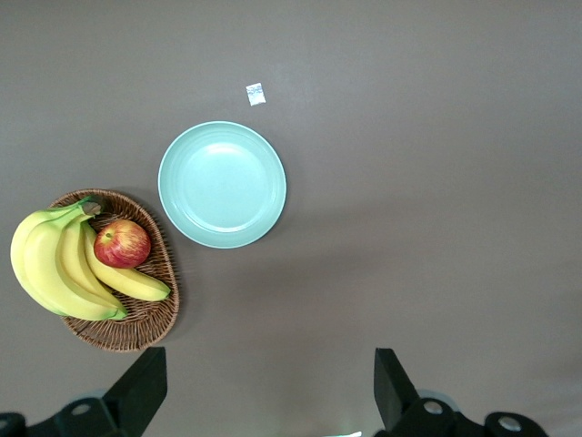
Q1. Suppose the picture is rotated 270 degrees counterclockwise. Is the apple then in the top or bottom half?
A1. Top.

Q2. If the plate at (x=221, y=177) rested centered on top of the apple, would it hide the apple from a camera looking straight down?
A2. Yes.

Q3. Suppose a gap were cut just big enough for the apple to drop through. Could the plate at (x=221, y=177) be dropped through it?
A3. No.

